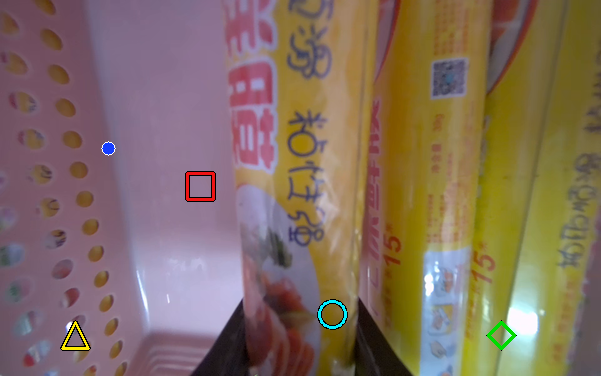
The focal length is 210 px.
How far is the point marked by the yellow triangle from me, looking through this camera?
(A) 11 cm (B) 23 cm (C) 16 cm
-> (A) 11 cm
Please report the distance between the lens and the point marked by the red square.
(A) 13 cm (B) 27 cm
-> (A) 13 cm
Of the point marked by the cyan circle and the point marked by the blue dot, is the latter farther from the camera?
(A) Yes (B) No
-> (A) Yes
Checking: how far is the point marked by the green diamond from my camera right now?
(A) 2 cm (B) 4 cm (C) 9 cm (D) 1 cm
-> (C) 9 cm
